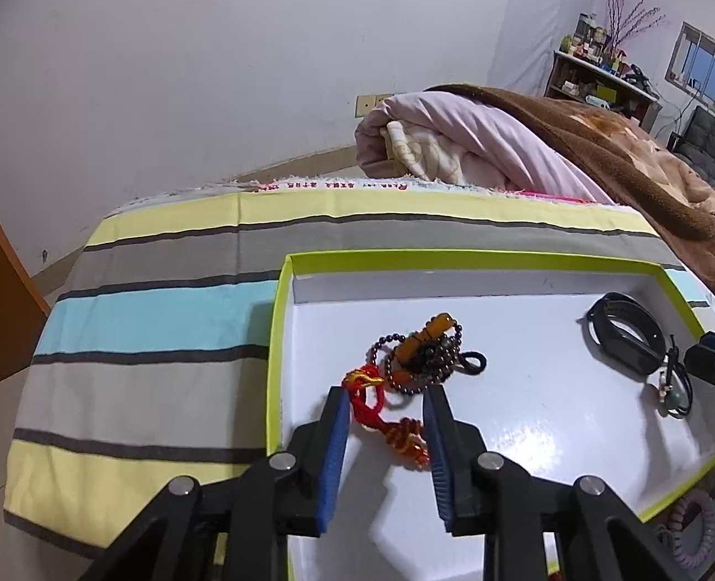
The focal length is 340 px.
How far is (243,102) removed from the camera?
3.020 feet

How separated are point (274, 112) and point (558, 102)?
0.864 metres

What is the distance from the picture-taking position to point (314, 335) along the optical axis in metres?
0.168

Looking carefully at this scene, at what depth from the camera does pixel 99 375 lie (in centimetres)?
13.9

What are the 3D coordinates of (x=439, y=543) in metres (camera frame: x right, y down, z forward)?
(0.030, 0.098, 0.102)

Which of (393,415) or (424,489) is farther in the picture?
(393,415)

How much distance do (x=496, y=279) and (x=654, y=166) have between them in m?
0.820

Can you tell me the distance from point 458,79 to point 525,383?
5.282 feet

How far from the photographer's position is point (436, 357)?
0.140m

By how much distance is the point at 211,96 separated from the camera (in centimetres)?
84.4

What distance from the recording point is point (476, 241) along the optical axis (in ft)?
0.760

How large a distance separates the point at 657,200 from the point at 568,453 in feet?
1.865

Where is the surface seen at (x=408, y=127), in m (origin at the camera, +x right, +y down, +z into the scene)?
(0.080, -0.271, 0.514)

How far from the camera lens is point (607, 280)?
19.4 cm

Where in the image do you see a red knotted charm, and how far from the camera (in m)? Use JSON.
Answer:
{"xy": [368, 414], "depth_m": 0.131}

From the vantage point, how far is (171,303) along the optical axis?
0.176 m

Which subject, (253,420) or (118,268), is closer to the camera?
(253,420)

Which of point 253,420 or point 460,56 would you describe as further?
point 460,56

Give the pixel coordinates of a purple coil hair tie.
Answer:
[695,529]

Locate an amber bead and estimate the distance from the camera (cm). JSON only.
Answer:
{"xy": [414, 344], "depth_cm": 14.6}
